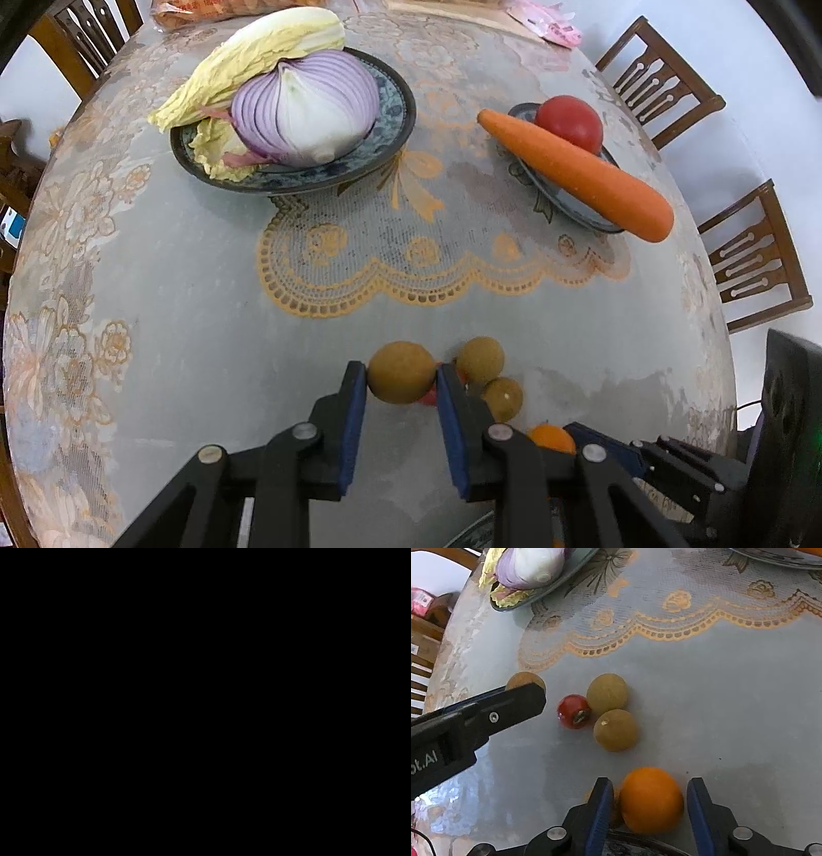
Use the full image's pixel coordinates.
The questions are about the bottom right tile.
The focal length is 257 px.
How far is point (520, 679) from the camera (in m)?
0.137
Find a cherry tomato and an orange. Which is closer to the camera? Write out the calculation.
Cherry tomato: at (573, 710), depth ≈ 15.1 cm
Orange: at (651, 800), depth ≈ 11.0 cm
Compare the depths: 11.0 < 15.1
Closer to the camera: orange
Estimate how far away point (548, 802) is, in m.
0.163
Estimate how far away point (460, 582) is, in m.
1.067
